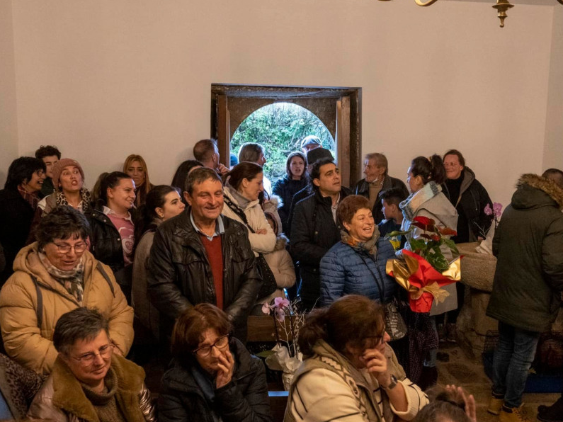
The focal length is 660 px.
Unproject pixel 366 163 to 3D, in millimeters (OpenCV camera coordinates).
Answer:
(773, -434, 6013)

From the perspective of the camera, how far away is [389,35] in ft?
21.7

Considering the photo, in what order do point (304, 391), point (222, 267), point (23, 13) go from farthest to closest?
point (23, 13) > point (222, 267) > point (304, 391)

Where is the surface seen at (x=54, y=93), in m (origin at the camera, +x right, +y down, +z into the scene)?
(-2.15, -1.11, 6.44)

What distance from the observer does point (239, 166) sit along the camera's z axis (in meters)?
4.36

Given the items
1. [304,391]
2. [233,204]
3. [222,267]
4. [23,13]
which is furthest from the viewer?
[23,13]

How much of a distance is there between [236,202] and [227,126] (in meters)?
2.65

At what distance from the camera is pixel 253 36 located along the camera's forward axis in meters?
6.51

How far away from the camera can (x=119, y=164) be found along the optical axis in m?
6.55

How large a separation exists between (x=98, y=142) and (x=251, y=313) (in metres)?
3.09

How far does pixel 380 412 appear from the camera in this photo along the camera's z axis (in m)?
2.38

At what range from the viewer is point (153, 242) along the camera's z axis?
363 centimetres

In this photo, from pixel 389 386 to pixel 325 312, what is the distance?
1.20 feet

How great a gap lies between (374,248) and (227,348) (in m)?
1.38

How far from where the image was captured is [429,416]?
1.83m

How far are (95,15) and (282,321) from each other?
4015 millimetres

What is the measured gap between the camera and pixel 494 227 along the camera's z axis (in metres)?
5.49

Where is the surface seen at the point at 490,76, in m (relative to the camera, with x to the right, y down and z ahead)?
(2.14, -1.37, 6.72)

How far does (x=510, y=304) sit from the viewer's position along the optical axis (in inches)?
163

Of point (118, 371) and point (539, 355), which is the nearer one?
point (118, 371)

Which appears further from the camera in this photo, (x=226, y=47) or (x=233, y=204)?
(x=226, y=47)

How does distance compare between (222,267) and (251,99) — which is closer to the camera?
(222,267)

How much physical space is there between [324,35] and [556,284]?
357cm
